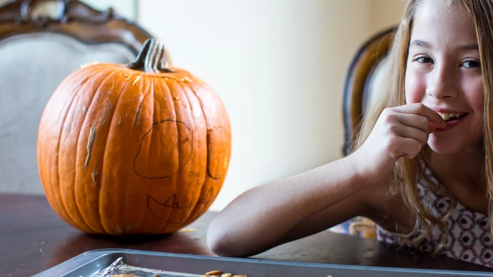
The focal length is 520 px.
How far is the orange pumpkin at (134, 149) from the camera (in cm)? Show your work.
Edges: (149, 38), (149, 234)
Physical size ≈ 30.1 cm
Size in pixels = 234 - 38 = 196 px
Distance from the camera = focal length · physical size / size in pixels = 520 · 30.1 / 196 = 79.9 cm
